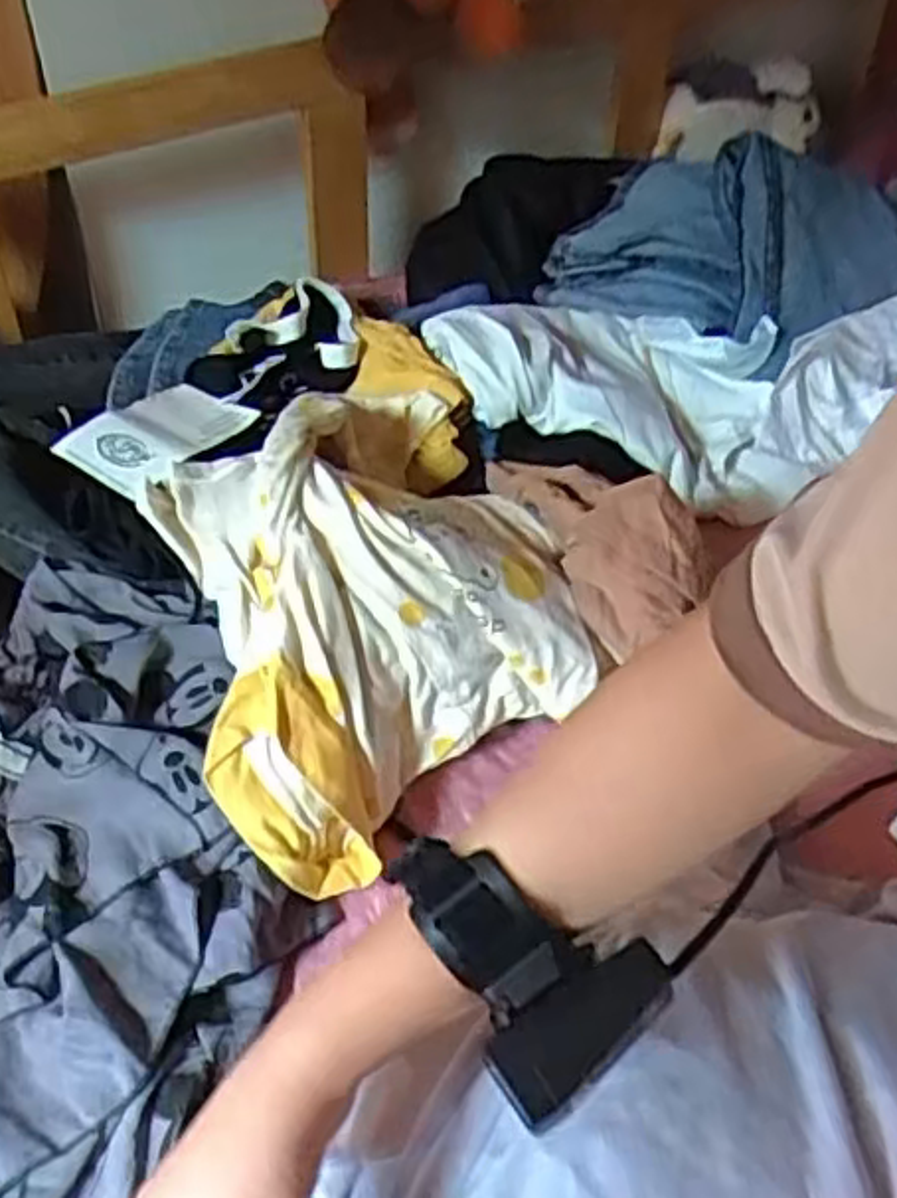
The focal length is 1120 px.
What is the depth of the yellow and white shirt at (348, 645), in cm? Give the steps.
Edges: (187, 463), (443, 766)
True span ≈ 26.1 cm
Span in pixels = √((443 - 187)² + (766 - 463)²) = 397 px
Depth = focal length · true span / span in pixels = 1120 · 26.1 / 397 = 73.6 cm
